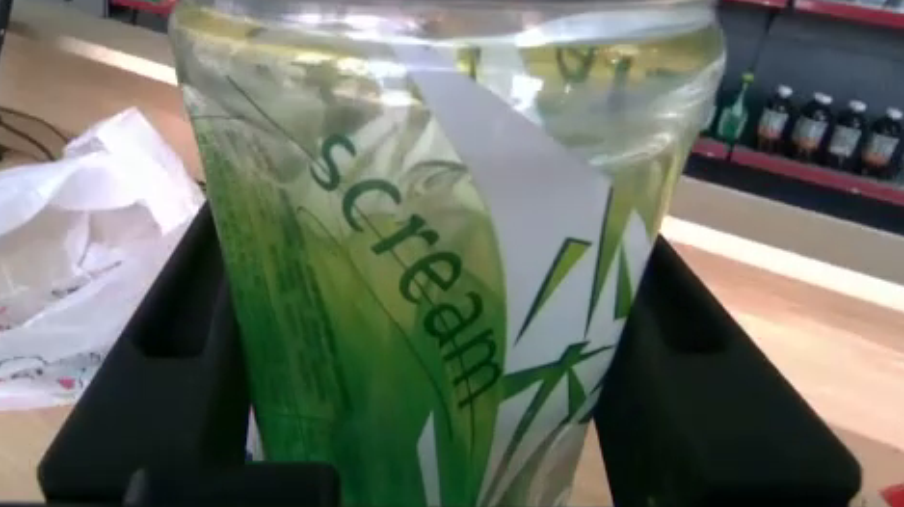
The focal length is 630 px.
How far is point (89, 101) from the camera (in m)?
0.864
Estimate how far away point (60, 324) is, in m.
0.395
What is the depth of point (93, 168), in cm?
59.6
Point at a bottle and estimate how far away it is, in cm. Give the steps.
Location: (777, 110)
Edges: (766, 150), (784, 85)
Apparent span = √((784 - 766)² + (150 - 85)²) = 67 px
Physical span ≈ 18.5 cm
Distance from the camera = focal length × physical span / apparent span = 630 × 18.5 / 67 = 174.0 cm
